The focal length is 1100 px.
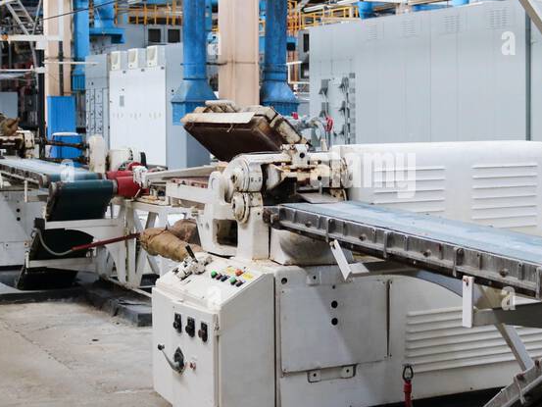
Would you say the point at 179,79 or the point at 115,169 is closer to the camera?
the point at 115,169

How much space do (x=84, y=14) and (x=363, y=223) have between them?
1200 cm

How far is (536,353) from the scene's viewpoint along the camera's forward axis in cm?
473

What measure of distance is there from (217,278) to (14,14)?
537 inches

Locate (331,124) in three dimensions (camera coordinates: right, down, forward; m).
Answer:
(0.73, -0.95, 13.17)

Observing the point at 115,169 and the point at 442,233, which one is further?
the point at 115,169

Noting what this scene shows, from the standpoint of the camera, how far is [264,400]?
4.39 meters

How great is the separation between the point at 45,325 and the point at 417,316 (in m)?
3.35

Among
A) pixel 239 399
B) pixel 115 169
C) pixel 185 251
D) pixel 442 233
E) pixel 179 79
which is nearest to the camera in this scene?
pixel 442 233

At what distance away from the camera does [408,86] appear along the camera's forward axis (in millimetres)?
11833

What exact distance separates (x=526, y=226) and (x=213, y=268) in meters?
1.38

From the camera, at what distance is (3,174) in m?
9.04

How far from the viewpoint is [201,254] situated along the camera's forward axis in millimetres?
4896

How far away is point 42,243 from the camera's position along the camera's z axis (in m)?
8.05

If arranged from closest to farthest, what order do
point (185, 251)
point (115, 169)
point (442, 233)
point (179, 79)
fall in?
1. point (442, 233)
2. point (185, 251)
3. point (115, 169)
4. point (179, 79)

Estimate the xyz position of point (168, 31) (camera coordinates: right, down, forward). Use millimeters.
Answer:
(-1989, -3343, 21647)

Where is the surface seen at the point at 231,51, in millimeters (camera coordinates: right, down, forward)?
(-341, -1345, 9784)

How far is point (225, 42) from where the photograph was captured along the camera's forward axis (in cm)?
979

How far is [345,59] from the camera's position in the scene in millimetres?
13221

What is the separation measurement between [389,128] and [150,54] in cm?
363

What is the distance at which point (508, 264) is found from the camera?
10.2ft

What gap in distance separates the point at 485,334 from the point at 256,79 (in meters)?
5.56

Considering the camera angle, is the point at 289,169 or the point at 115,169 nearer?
the point at 289,169
